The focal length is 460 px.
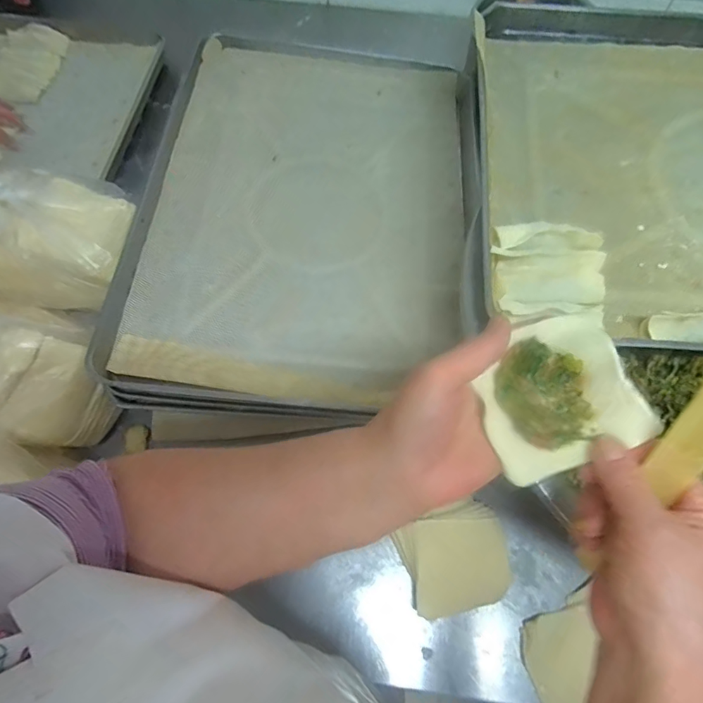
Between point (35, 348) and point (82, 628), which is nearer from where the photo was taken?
point (82, 628)

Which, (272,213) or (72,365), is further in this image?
(272,213)

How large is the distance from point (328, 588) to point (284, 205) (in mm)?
465

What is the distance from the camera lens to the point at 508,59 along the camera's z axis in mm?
529

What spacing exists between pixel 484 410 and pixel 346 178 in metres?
0.457

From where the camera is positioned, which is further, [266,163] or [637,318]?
[266,163]

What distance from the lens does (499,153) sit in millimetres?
480

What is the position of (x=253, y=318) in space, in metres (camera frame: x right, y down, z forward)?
(-0.114, -0.039, 0.532)

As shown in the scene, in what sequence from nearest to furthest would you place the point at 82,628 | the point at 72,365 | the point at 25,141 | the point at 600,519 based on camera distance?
the point at 82,628, the point at 600,519, the point at 72,365, the point at 25,141

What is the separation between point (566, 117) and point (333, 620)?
58.8 centimetres

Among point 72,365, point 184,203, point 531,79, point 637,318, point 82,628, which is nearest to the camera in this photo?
point 82,628

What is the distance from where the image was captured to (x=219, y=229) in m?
0.574

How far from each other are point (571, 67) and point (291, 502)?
1.880 feet

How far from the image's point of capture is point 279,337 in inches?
20.68

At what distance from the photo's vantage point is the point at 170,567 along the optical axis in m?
0.270

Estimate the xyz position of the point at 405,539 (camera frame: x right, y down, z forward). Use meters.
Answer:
(0.056, 0.194, 0.472)

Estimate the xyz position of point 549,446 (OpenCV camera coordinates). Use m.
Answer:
(0.122, 0.059, 0.282)

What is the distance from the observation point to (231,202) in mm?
595

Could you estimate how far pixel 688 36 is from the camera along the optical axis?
1.759 feet

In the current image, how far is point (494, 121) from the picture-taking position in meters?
0.489

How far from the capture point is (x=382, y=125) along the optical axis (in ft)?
2.206

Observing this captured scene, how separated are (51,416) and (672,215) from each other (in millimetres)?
657

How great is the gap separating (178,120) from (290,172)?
163 millimetres
